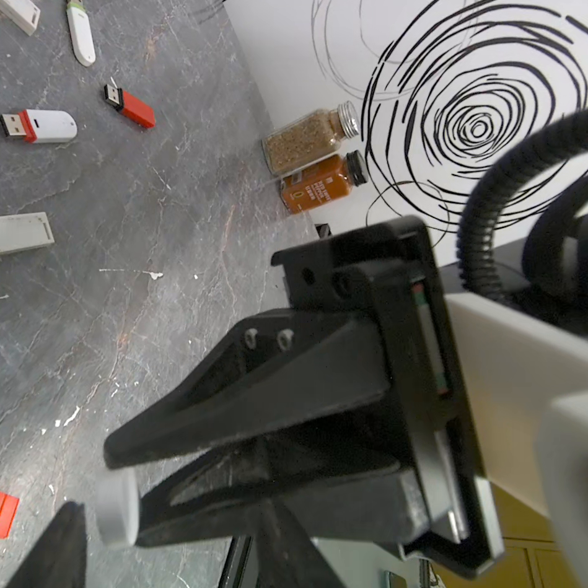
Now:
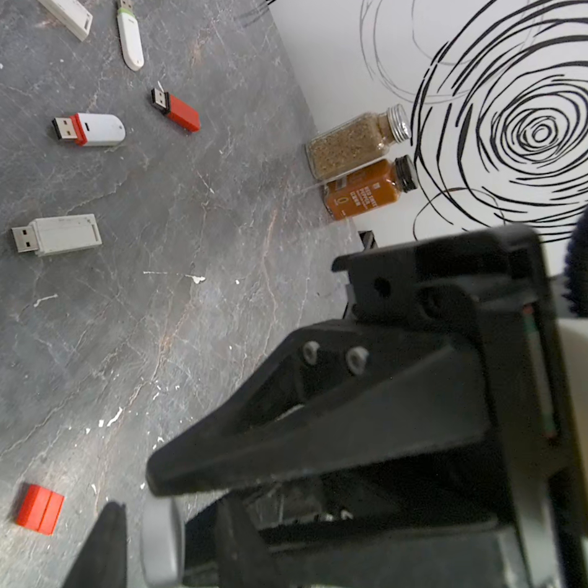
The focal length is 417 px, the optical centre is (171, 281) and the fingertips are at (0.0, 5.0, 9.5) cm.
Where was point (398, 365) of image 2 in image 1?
[313, 341]
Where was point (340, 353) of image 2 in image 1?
[273, 336]
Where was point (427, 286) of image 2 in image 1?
[338, 271]
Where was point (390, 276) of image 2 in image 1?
[313, 265]
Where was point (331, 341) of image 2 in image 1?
[268, 327]
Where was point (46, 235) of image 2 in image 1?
out of view
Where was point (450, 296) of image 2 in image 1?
[355, 279]
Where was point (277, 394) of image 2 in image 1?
[222, 377]
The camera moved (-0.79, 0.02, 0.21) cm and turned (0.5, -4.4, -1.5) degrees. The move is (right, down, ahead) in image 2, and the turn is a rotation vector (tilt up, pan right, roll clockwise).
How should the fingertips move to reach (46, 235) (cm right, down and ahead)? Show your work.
In image 1: out of view, so can't triangulate
Estimated depth ≈ 22.0 cm
Right of the camera = (x - centre x) × depth / focal length = (46 - 171) × 22.0 / 417 = -6.6 cm
Down from the camera = (y - centre y) × depth / focal length = (235 - 281) × 22.0 / 417 = -2.4 cm
From the fingertips = (right, down, depth) - fingertips = (-6.6, -2.4, 22.0) - (0.0, 5.0, 9.5) = (-6.6, -7.4, 12.5) cm
If I closed now, would that point be between the fingertips? no
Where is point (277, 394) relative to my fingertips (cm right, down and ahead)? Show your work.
In image 1: (222, 377)
Lens distortion: small
Corrected for the turn = (222, 377) rotated by (-0.5, 4.4, 1.5) degrees = (252, 384)
Disparity in x = 252 - 277 = -25 px
Pixels from centre = 252 - 171 = 81 px
Depth = (focal length × move right - pixels from centre × move ahead) / disparity = (417 × (-0.79) - 81 × 0.21) / (-25) = (-329.43 - 17.01) / (-25) = -346.44 / (-25) = 13.9 cm
Right of the camera ≈ 3.5 cm
Down from the camera ≈ 3.5 cm
From the fingertips = (right, down, depth) - fingertips = (3.5, 3.5, 13.9) - (0.0, 5.0, 9.5) = (3.5, -1.5, 4.4) cm
If I closed now, would that point be between the fingertips? no
